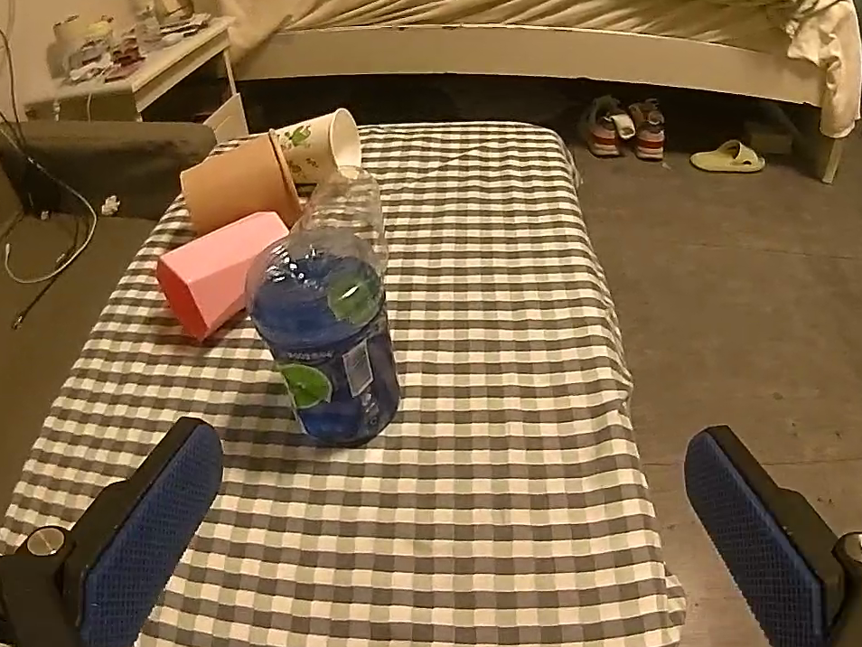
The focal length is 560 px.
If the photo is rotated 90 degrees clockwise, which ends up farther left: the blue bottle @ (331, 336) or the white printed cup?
the blue bottle

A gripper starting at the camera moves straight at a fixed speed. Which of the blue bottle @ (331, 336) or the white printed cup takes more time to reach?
the white printed cup

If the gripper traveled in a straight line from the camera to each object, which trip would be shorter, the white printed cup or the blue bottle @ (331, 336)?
the blue bottle

